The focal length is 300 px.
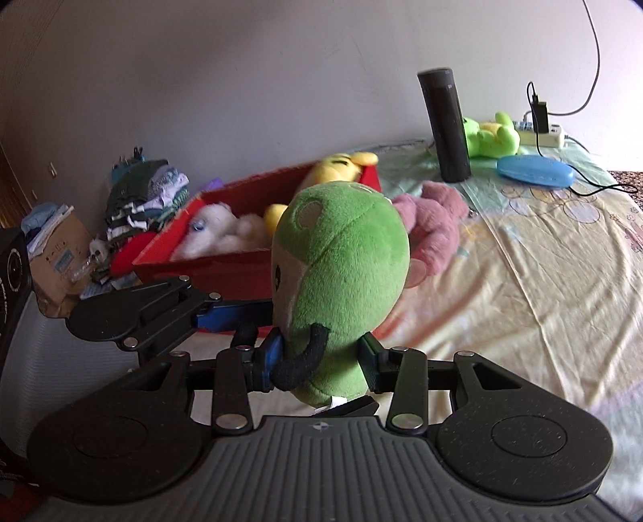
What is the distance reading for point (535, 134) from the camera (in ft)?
1.569

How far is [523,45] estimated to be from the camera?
440mm

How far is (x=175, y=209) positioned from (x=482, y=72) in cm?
90.0

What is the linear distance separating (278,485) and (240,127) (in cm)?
89.7

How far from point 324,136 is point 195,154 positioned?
1.471 ft

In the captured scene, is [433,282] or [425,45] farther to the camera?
[425,45]

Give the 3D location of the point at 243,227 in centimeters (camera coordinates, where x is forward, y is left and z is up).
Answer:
(37.9, 10.4, 4.5)

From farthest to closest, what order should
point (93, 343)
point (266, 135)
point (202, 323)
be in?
point (266, 135) > point (202, 323) > point (93, 343)

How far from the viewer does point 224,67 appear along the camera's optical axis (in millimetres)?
673

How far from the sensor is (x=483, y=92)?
1.827 feet

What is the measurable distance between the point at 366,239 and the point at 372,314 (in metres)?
0.031

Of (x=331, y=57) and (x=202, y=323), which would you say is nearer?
(x=202, y=323)

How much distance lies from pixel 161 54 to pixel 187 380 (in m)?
1.012

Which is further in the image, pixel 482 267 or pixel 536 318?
pixel 482 267

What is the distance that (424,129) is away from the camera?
0.668m

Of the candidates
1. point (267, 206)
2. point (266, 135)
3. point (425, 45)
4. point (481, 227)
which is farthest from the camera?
point (266, 135)

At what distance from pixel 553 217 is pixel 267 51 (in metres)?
0.734

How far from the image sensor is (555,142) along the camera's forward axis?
0.454 m

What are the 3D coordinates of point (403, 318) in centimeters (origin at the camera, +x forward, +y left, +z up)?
(30.3, -8.4, -5.9)

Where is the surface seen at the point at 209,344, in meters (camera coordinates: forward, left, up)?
(0.363, 0.149, -0.109)

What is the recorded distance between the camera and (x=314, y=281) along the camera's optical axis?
10.5 cm

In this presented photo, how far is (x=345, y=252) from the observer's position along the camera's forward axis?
0.104 m

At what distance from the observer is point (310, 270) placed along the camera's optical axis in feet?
0.340
